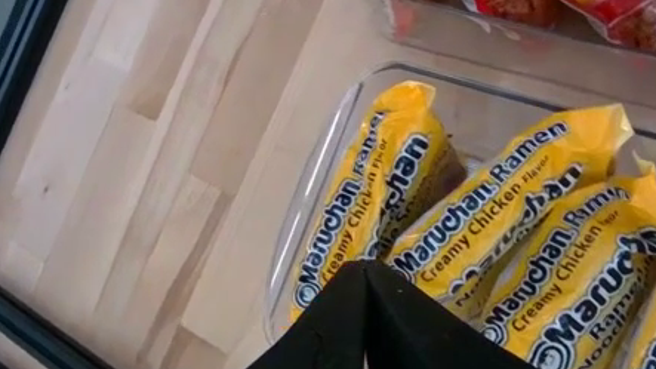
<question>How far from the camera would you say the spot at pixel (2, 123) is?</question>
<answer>427 millimetres</answer>
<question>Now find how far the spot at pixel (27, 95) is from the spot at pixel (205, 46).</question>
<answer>186 millimetres</answer>
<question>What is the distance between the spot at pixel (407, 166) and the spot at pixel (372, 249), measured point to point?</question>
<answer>43 millimetres</answer>
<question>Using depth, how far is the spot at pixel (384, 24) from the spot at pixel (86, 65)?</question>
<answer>263 millimetres</answer>
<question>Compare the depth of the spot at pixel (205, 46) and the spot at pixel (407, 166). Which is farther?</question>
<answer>the spot at pixel (205, 46)</answer>
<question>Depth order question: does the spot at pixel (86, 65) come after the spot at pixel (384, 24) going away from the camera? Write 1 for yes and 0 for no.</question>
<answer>1</answer>
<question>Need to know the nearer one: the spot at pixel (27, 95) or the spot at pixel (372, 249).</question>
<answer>the spot at pixel (372, 249)</answer>
